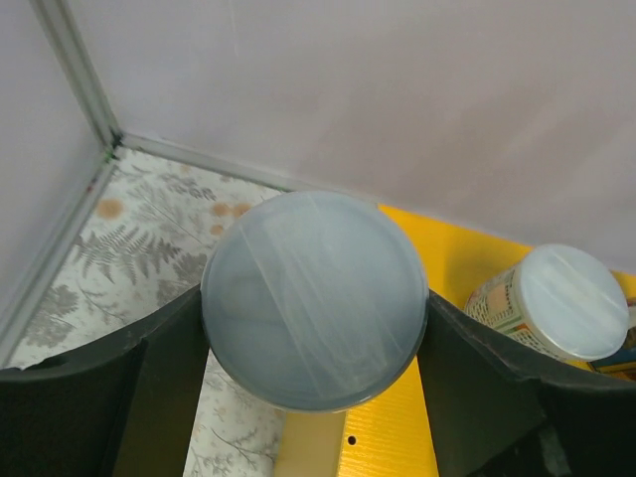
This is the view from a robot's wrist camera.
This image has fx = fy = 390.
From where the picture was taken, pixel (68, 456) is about 6.6 cm away.
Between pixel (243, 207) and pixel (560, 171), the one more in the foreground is pixel (560, 171).
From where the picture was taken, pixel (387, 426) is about 23.5 cm away.
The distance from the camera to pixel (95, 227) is 60.7 cm.
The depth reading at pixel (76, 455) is 6.7 cm.
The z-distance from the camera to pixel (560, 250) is 23.1 cm.
